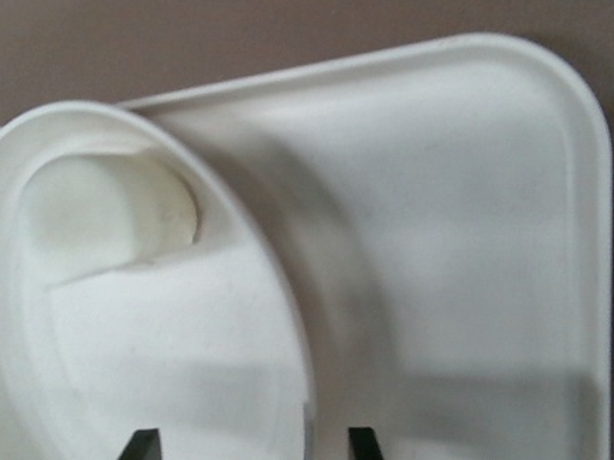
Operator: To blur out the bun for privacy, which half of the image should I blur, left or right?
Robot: left
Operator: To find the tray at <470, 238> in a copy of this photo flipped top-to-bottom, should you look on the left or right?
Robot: right
